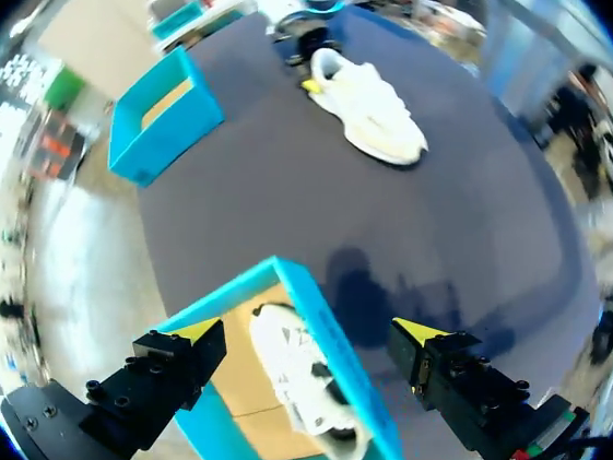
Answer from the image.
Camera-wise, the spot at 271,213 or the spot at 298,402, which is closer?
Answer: The spot at 298,402.
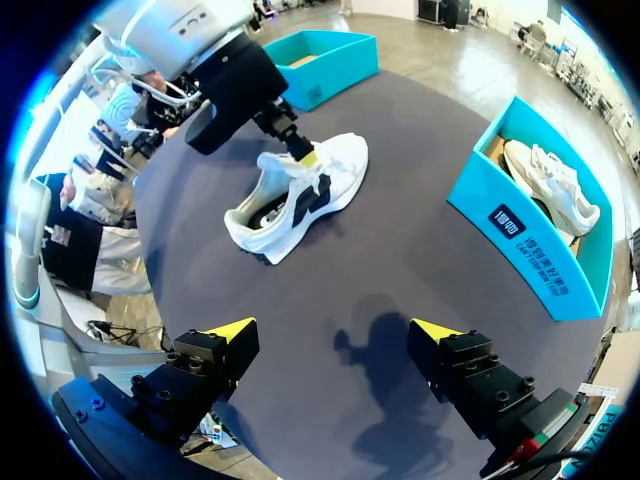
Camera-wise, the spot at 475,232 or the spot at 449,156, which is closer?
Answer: The spot at 475,232.
